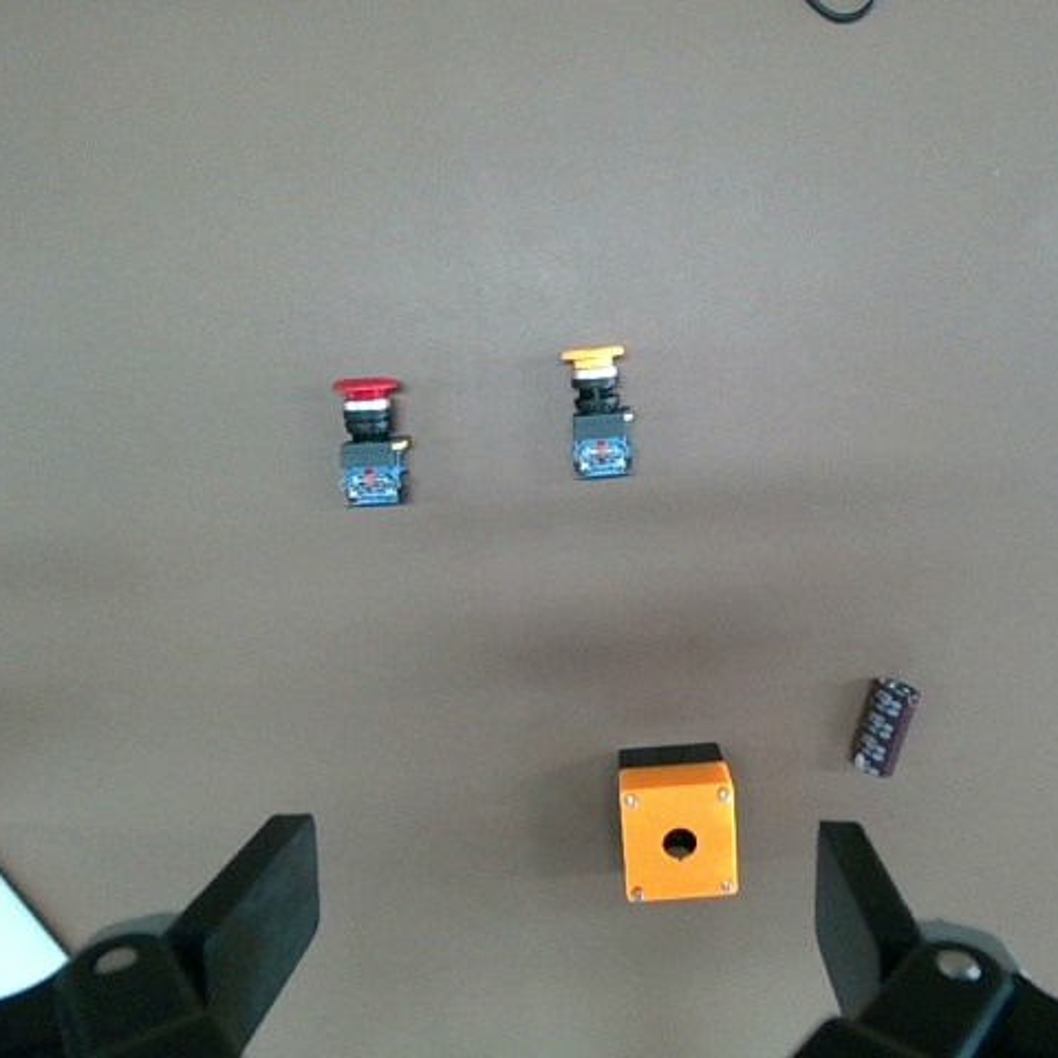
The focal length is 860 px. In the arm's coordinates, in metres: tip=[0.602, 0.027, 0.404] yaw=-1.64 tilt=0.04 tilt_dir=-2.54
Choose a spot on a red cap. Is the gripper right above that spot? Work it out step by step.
Red cap: pixel (353, 386)
Spot straight below the gripper: (593, 532)
Error right in the image ~ -0.143 m
Error up in the image ~ 0.095 m
Image right, in the arm's axes = (cos(yaw), sin(yaw)) = (cos(-1.64), sin(-1.64)) = (-0.069, -0.998)
Image up, in the arm's axes = (-sin(yaw), cos(yaw)) = (0.998, -0.069)
Move = error right * image right + error up * image up = -0.143 * (-0.069, -0.998) + 0.095 * (0.998, -0.069) = (0.105, 0.136) m
Target = tip + move = (0.602, 0.027) + (0.105, 0.136) = (0.707, 0.163) m
Distance to move = sqrt(0.105**2 + 0.136**2) = 0.172 m
Lined up (within 0.02 m)? 0.172 >= 0.02, so no
